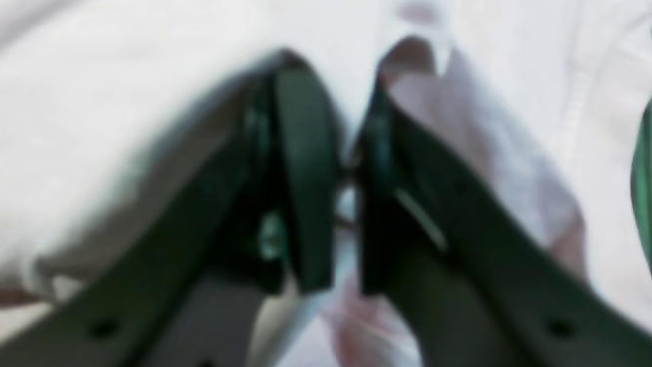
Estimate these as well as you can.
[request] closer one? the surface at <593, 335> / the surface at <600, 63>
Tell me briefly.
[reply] the surface at <593, 335>
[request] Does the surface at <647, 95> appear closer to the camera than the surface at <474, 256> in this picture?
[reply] nope
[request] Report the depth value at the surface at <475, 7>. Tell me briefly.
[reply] Roughly 224 mm from the viewpoint.
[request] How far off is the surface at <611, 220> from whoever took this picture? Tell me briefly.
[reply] Depth: 197 mm.
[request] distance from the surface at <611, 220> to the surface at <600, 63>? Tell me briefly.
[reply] roughly 63 mm
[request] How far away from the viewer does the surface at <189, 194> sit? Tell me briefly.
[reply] Estimated at 84 mm.
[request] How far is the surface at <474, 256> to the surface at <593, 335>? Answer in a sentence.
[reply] I'd say 16 mm.
